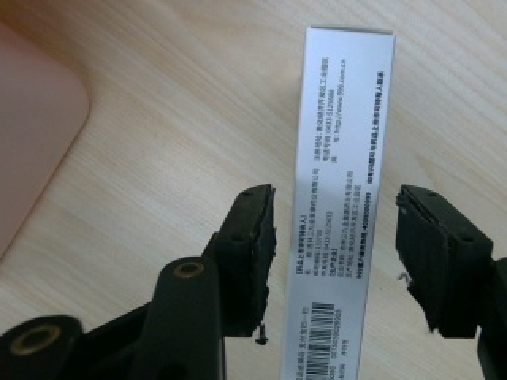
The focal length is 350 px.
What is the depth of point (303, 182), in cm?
11.3
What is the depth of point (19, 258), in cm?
21.0
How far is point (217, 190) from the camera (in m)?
0.207
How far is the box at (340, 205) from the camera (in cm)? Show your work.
Physical span ≈ 2.7 cm
Opposite edges: (294, 201), (375, 209)
Span in pixels = √((375 − 294)² + (209 − 201)²) = 81 px
Depth = focal length × physical span / span in pixels = 350 × 2.7 / 81 = 11.7 cm
